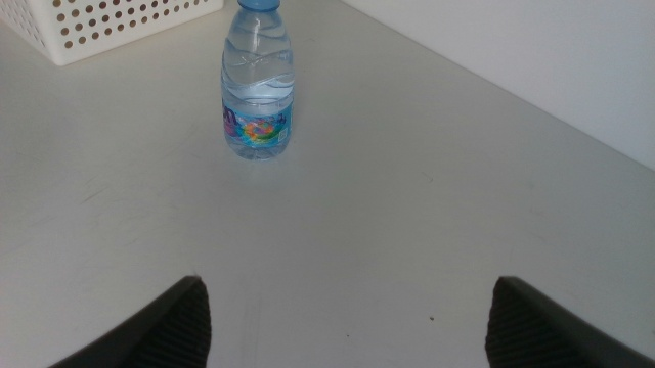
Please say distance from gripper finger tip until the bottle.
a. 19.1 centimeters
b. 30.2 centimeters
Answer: b.
